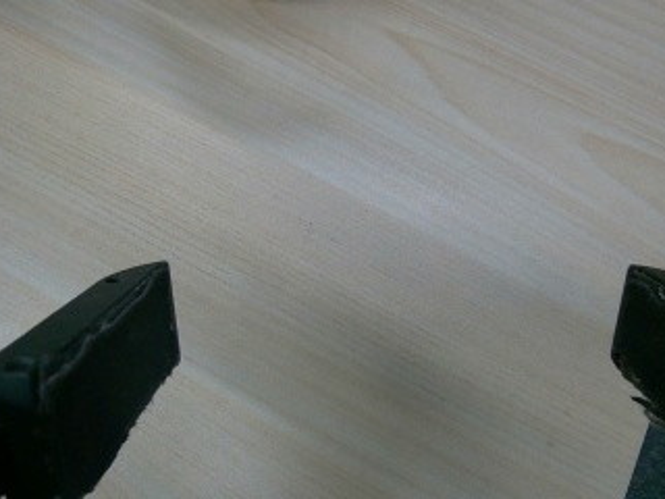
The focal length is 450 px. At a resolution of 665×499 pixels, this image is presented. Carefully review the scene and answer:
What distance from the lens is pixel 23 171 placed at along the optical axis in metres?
0.168

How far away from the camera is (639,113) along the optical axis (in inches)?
6.85

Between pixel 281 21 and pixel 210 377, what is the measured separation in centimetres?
14.0

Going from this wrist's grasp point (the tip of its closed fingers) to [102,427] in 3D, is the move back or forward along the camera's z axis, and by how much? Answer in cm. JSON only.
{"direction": "back", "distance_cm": 4.4}

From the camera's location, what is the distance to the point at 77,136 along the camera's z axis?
0.562 feet

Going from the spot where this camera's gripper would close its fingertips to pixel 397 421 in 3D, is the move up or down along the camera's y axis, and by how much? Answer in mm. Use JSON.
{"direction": "down", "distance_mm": 50}

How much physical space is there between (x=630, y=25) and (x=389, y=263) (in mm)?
148

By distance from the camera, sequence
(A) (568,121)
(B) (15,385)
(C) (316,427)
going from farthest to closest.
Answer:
1. (A) (568,121)
2. (C) (316,427)
3. (B) (15,385)

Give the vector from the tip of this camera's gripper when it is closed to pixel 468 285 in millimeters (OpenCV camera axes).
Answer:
(34, 6, 46)

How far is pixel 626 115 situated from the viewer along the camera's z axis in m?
0.174

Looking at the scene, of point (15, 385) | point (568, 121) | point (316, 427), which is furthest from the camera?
point (568, 121)

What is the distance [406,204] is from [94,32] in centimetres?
14.1

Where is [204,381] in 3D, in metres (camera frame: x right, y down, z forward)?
(-0.042, 0.043, 0.150)

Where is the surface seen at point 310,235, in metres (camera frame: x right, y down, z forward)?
(-0.007, -0.005, 0.162)

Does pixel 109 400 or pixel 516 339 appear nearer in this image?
pixel 109 400

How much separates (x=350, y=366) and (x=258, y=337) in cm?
3.2

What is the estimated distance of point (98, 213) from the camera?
16.4 centimetres

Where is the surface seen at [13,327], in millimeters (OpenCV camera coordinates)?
(-106, 26, 155)

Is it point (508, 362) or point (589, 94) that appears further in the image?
point (589, 94)

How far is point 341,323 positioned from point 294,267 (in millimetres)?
26

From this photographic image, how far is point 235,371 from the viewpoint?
0.495 feet

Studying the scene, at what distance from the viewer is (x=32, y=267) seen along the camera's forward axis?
16.0cm

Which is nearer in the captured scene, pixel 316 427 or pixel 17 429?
pixel 17 429

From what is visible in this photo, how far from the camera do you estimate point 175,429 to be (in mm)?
147

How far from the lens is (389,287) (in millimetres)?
158

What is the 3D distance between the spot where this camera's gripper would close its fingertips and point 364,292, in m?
0.046

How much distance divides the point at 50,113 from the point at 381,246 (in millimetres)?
133
